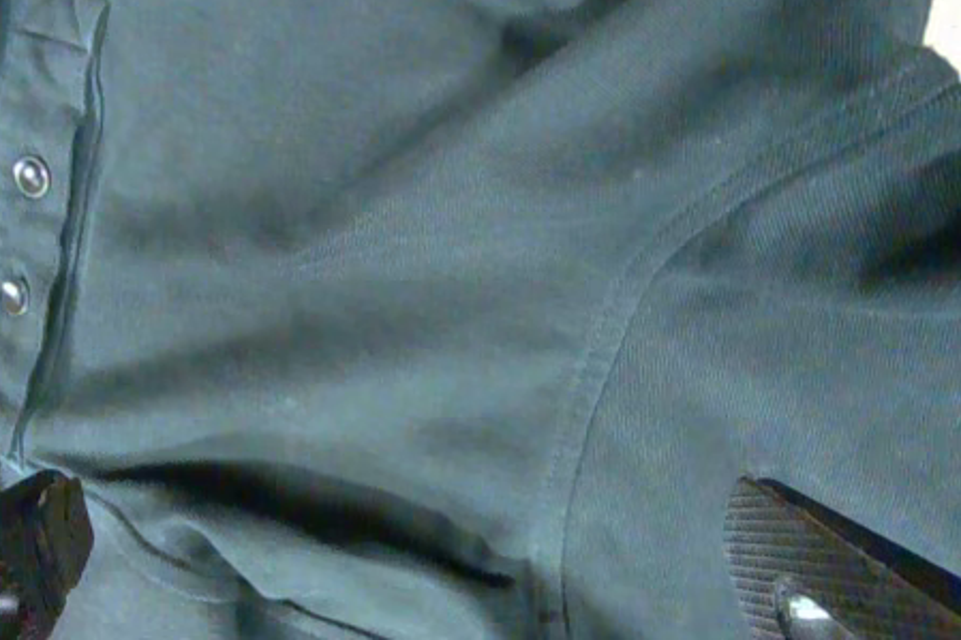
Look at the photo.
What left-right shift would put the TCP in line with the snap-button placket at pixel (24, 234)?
11.4 cm left, more or less.
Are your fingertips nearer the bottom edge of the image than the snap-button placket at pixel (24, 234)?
Yes.
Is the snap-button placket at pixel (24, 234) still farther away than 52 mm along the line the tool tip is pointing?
yes
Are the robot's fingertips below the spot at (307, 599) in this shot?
No.
